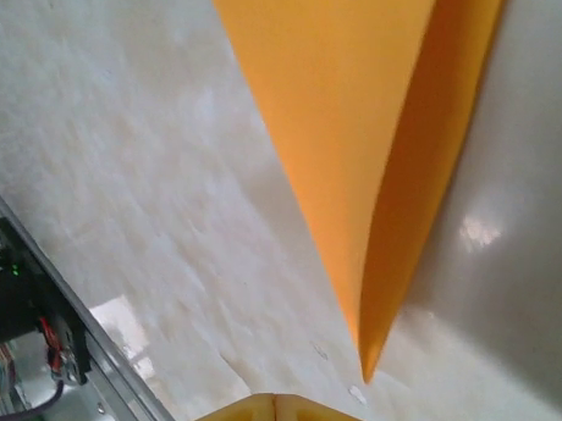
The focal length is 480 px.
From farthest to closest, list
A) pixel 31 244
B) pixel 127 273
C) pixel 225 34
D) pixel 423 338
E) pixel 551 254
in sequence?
1. pixel 31 244
2. pixel 127 273
3. pixel 225 34
4. pixel 423 338
5. pixel 551 254

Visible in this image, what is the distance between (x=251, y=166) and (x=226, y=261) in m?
0.040

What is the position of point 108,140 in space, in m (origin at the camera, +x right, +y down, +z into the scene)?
(-0.077, -0.031, 0.215)

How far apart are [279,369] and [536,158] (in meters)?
0.108

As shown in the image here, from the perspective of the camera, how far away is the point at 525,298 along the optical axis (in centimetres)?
8.7

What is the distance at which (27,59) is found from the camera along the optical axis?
0.270 metres

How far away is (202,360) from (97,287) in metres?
0.120

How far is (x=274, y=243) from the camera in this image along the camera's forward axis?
0.141m

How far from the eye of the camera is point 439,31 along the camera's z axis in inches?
3.27

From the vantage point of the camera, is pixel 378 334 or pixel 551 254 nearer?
pixel 551 254

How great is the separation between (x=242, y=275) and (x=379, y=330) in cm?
6.2

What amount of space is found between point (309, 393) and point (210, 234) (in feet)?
0.206

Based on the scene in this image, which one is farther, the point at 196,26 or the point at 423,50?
the point at 196,26

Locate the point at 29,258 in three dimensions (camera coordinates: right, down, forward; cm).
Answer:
(-21.8, 4.1, 40.9)

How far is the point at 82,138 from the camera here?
23.8 cm

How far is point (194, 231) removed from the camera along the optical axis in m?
0.176

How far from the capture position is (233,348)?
0.178 metres

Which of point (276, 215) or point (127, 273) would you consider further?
point (127, 273)

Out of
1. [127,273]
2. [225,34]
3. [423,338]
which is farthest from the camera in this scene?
[127,273]

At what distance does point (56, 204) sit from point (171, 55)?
0.633 feet

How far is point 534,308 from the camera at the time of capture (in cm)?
8.7

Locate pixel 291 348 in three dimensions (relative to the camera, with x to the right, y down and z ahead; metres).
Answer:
(0.003, 0.043, 0.149)

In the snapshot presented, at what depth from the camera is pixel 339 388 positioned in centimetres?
13.6
